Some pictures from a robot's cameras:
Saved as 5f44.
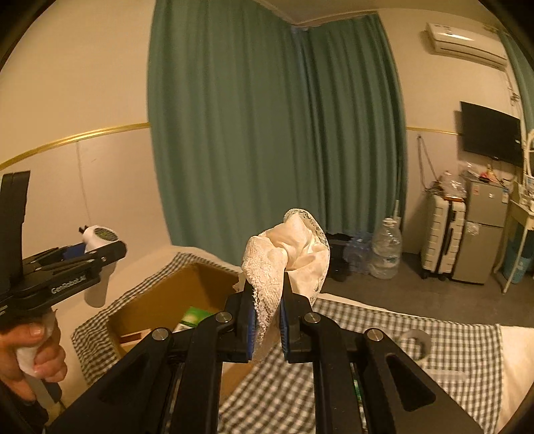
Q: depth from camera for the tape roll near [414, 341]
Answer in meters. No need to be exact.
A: 0.3
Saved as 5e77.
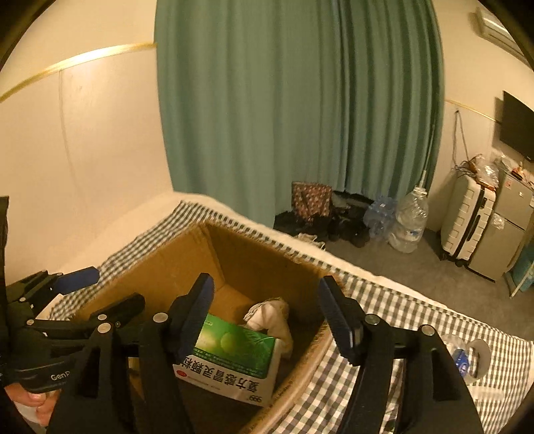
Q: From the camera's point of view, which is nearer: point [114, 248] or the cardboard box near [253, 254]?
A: cardboard box near [253, 254]
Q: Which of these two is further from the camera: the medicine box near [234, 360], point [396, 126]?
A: point [396, 126]
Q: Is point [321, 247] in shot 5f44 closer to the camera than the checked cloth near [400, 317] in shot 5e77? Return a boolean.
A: True
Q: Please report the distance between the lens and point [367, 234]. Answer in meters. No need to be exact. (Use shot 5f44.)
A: 1.6
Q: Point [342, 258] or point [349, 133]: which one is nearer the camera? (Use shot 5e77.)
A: point [342, 258]
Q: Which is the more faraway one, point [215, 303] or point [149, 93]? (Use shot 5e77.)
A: point [149, 93]
